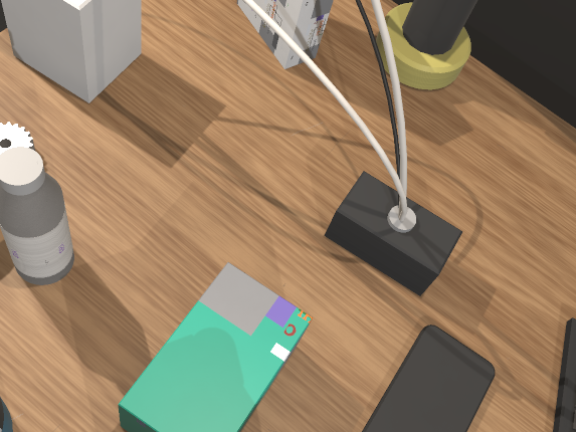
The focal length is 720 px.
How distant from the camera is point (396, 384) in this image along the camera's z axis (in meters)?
0.59

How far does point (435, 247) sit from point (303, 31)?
0.25m

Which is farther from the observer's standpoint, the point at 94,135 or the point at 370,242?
the point at 94,135

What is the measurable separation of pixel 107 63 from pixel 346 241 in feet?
0.90

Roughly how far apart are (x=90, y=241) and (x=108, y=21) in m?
0.19

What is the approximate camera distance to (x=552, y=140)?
2.483 feet

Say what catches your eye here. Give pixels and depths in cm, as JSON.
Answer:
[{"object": "box", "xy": [213, 368], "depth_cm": 50.7}, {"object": "bottle", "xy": [32, 217], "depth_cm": 49.4}]

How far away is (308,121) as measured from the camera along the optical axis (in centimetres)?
71.2

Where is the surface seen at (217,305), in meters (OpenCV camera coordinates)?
(-0.052, 0.066, 0.530)

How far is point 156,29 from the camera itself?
2.406 ft

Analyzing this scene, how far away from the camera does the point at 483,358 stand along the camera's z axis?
61.3 cm

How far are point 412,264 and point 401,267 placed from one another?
0.01 m

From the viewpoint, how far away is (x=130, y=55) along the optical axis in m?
0.69

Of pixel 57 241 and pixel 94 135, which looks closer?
pixel 57 241

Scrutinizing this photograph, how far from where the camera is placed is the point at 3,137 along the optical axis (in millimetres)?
618

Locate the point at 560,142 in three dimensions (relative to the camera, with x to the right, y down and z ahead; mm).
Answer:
(288, -78, 757)

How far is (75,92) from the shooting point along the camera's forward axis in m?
0.67
